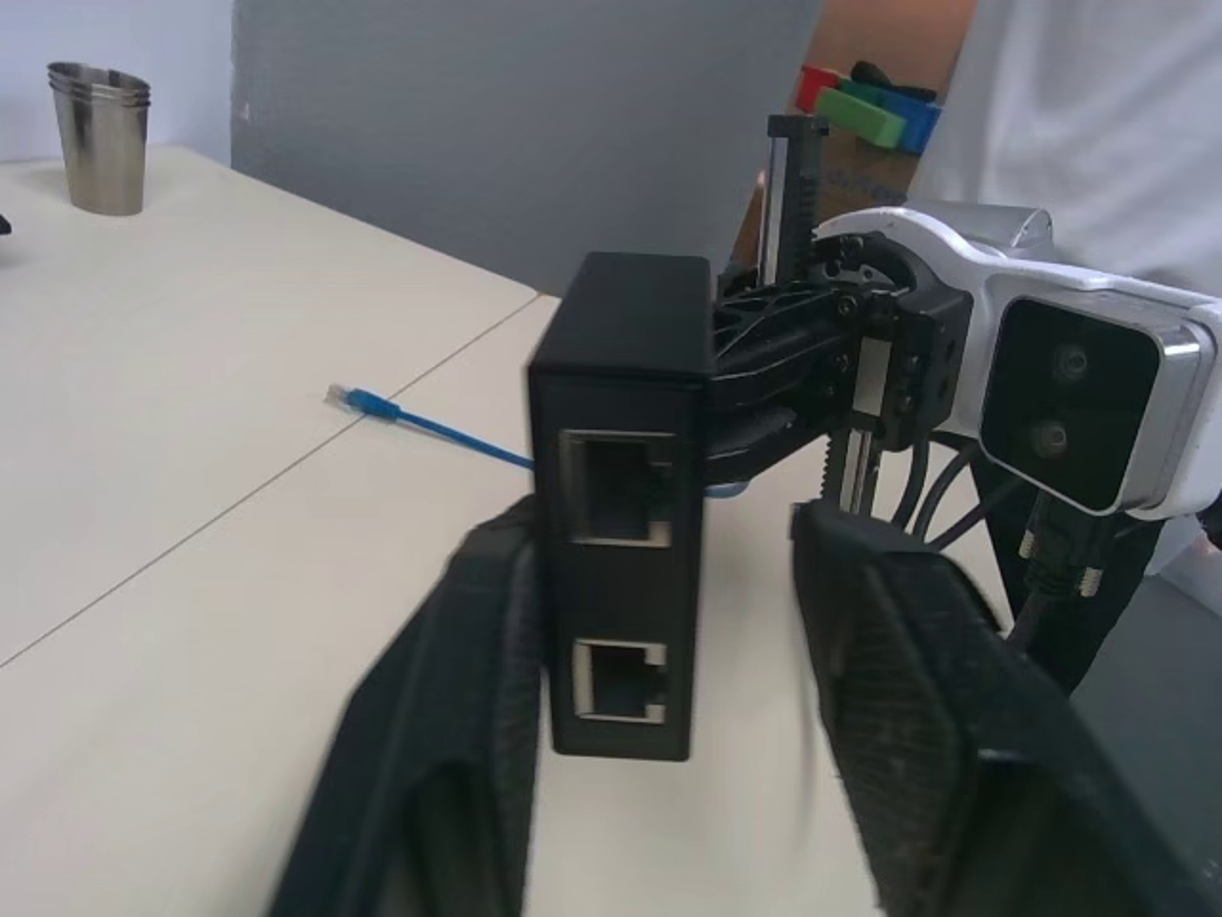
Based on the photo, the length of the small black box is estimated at 7.3 centimetres.
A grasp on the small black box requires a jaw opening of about 1.9 centimetres.
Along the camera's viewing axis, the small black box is 8.2 centimetres out.
